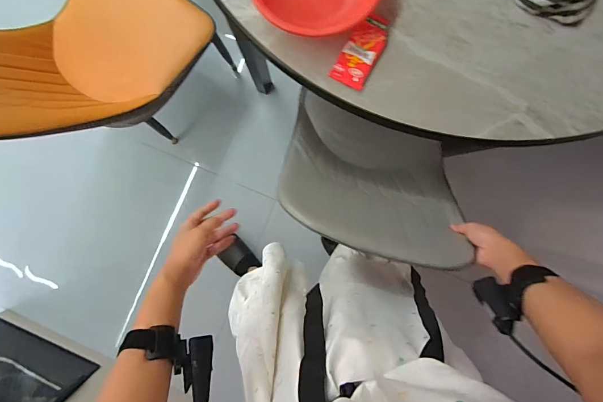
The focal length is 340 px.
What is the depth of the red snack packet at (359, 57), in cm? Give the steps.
Edges: (381, 16), (343, 84)
True size ≈ 13.8 cm
Size in the image = √((381 − 343)² + (84 − 16)²) = 78 px
Depth = focal length × true size ÷ size in the image = 340 × 13.8 ÷ 78 = 60.2 cm
